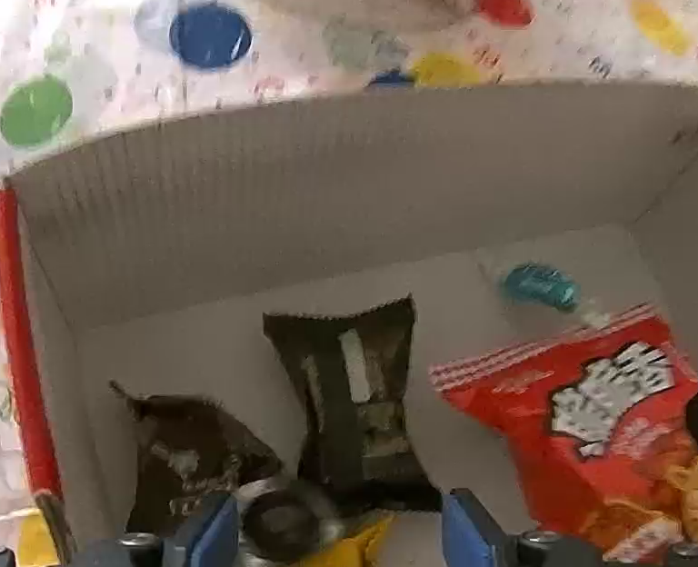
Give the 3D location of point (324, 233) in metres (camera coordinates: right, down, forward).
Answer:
(-0.009, -0.018, 0.253)

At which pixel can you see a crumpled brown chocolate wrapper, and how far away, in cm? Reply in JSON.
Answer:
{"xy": [184, 457], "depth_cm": 21.1}

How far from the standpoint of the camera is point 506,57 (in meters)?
0.37

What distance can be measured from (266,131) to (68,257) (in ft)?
0.25

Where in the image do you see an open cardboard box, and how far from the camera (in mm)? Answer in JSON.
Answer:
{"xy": [18, 321], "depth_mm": 152}

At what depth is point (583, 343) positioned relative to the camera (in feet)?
0.79

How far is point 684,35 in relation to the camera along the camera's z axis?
1.388 ft

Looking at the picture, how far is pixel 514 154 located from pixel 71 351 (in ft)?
0.58

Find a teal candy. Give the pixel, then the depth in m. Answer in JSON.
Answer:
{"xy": [539, 286], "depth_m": 0.279}

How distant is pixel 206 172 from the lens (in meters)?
0.20

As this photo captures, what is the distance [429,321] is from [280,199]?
9.4 cm

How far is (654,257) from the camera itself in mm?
317

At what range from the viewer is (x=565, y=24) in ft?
1.30

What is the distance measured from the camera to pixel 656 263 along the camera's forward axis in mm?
316

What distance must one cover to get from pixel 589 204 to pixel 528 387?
0.12m

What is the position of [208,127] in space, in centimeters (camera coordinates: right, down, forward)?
(-3.9, -4.4, 18.6)

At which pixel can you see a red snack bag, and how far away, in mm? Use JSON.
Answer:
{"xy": [603, 430], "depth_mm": 206}

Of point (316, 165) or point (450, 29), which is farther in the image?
point (450, 29)

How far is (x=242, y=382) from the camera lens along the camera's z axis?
25.9cm

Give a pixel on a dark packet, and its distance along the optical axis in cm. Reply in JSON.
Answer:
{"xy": [348, 393], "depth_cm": 23.3}

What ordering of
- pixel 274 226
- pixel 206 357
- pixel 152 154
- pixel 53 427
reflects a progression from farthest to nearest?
pixel 206 357
pixel 274 226
pixel 152 154
pixel 53 427

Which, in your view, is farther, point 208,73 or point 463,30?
point 463,30
